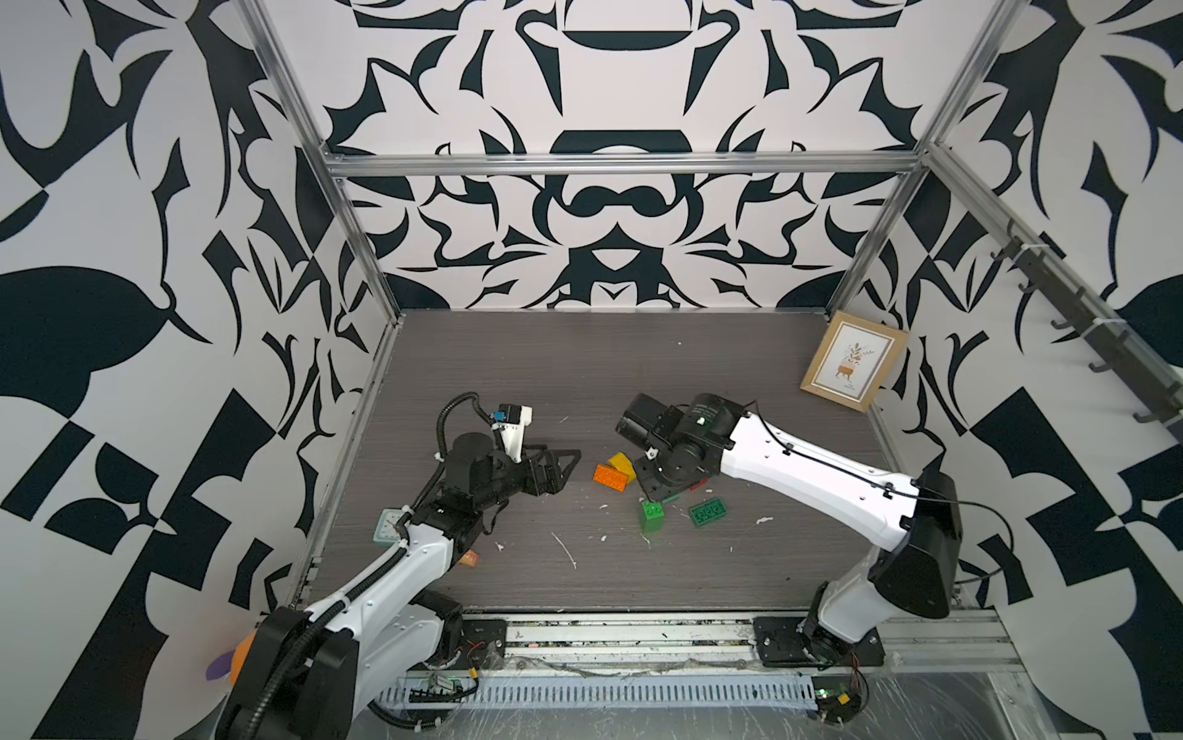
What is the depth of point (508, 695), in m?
0.716
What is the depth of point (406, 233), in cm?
108.8
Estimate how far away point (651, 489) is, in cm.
67.3
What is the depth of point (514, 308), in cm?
125.6
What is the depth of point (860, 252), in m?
1.120
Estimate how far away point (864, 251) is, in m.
1.107
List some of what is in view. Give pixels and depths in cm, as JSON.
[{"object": "white cable duct strip", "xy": [757, 690], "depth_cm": 72.0}, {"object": "small ice cream toy", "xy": [471, 559], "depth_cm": 82.3}, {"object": "wooden picture frame", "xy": [855, 356], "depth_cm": 101.1}, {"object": "aluminium base rail", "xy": [536, 644], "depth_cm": 76.5}]
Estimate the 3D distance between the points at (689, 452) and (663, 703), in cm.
46.0
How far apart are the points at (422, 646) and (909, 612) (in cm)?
57.2
